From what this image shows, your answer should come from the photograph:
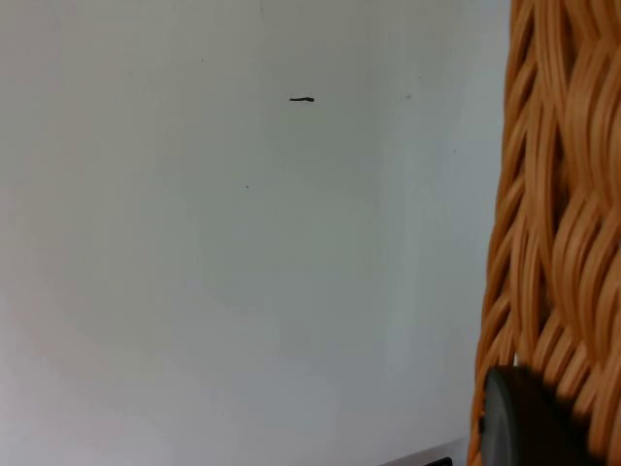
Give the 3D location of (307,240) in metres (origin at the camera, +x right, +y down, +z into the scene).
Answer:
(-0.005, -0.002, 0.353)

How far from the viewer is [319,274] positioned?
0.360 metres

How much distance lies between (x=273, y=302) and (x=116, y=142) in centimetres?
12.4

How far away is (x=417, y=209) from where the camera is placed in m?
0.378

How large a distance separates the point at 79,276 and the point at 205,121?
0.103 m

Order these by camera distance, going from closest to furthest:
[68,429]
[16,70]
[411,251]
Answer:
[16,70] → [68,429] → [411,251]

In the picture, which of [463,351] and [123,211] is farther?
[463,351]

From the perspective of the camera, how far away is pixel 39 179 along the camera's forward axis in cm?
29.2

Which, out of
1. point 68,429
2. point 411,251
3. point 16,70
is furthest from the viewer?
point 411,251

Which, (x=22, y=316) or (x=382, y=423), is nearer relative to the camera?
(x=22, y=316)

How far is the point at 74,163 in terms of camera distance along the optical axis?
0.297 meters

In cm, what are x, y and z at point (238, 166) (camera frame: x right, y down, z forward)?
(-4.2, -4.3, 32.9)

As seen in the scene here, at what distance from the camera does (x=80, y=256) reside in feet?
1.003

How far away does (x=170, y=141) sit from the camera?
31.3cm

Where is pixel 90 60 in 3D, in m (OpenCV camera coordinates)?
(-0.109, -0.089, 0.292)

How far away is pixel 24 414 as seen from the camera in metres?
0.309

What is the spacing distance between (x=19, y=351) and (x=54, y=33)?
0.516 feet

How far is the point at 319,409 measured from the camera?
376mm

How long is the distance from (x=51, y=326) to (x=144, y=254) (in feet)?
0.189

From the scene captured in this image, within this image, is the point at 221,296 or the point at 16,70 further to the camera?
the point at 221,296

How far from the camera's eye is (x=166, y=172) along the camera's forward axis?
12.39 inches

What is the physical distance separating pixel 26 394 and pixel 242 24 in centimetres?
22.2

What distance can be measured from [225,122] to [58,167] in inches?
3.42
